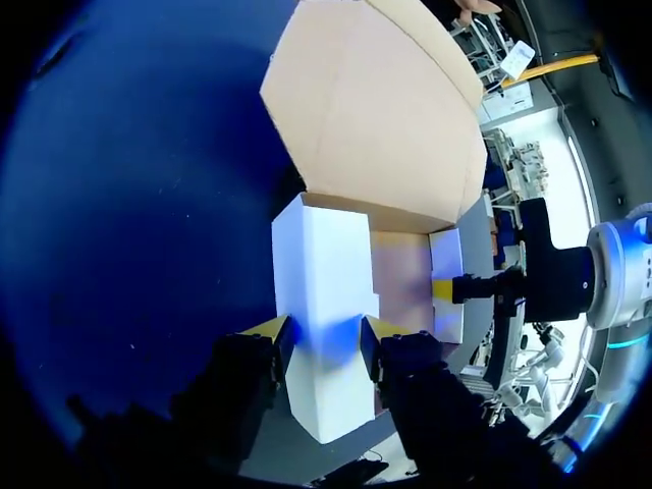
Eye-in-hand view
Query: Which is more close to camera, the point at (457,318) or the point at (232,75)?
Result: The point at (232,75)
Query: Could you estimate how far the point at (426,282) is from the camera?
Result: Around 0.221m
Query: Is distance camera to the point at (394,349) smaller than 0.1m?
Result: Yes
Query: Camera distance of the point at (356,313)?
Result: Around 0.107m
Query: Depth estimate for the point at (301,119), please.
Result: Around 0.088m
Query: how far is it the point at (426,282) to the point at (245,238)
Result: Around 0.195m
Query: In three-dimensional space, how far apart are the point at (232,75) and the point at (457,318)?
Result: Around 0.321m
